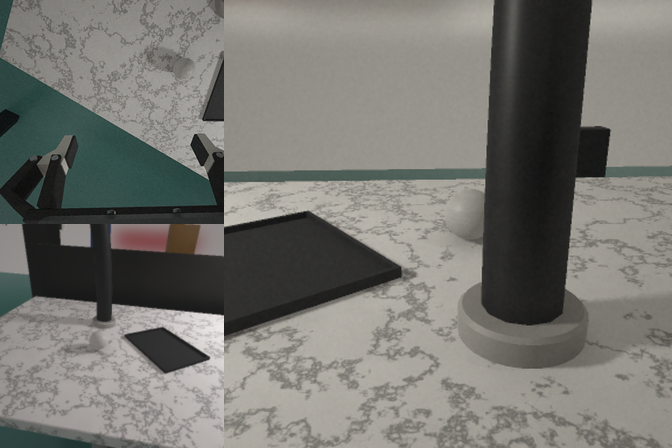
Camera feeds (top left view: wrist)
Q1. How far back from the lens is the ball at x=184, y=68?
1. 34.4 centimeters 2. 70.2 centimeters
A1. 1

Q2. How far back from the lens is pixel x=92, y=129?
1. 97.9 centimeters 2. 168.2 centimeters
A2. 2

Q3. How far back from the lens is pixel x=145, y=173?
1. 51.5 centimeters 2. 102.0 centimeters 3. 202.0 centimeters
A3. 3

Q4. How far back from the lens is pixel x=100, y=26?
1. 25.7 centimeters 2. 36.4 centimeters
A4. 2

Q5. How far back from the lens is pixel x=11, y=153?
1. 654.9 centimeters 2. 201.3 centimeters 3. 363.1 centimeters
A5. 2

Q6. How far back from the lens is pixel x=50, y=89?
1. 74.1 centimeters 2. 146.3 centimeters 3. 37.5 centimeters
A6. 2

